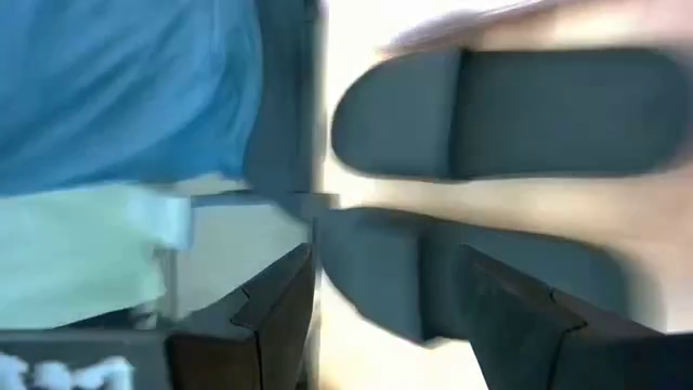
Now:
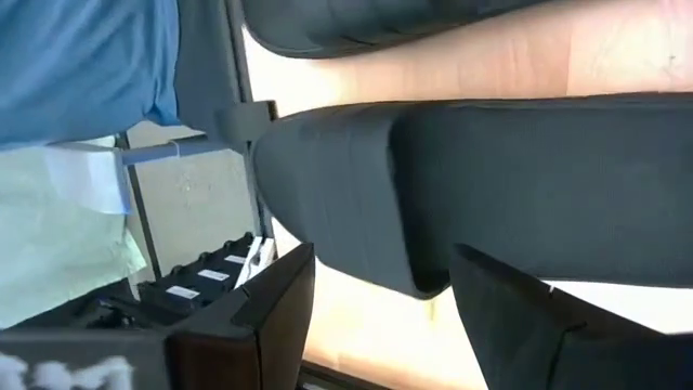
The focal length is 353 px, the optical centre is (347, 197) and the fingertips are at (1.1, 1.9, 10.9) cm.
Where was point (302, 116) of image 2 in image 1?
[360, 210]
